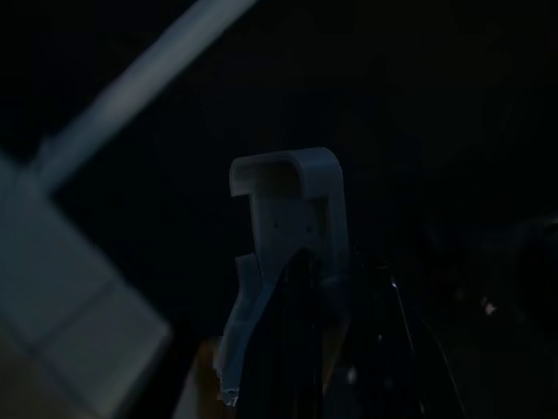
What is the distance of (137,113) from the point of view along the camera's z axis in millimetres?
678

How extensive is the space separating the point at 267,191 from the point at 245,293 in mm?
35

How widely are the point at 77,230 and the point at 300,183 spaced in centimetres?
64.1

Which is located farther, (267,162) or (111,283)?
(111,283)

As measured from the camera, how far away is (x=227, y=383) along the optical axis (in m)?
0.12

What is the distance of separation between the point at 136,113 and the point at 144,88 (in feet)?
0.14

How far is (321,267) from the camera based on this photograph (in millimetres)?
104

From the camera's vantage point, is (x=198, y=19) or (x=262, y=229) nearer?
(x=262, y=229)

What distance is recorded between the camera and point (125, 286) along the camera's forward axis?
0.66 metres

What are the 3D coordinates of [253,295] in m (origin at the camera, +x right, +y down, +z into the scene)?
(-0.008, 0.028, 0.133)

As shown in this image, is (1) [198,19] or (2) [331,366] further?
(1) [198,19]

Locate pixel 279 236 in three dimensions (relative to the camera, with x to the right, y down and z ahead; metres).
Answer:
(0.000, 0.008, 0.125)

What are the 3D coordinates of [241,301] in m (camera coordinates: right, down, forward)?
(-0.012, 0.030, 0.136)

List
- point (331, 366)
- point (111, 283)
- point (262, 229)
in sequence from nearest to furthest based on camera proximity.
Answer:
point (331, 366) → point (262, 229) → point (111, 283)

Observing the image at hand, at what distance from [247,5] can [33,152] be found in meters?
0.43

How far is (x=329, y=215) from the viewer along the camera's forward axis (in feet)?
0.34

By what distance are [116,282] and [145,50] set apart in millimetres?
382

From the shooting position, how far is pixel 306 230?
0.11 meters

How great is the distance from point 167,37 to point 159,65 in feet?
0.16

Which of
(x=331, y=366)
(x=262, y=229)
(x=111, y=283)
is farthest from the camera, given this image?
(x=111, y=283)

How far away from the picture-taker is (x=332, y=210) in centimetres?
10.4

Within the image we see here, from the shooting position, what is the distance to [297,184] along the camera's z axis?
0.11 m

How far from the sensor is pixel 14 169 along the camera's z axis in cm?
66.1
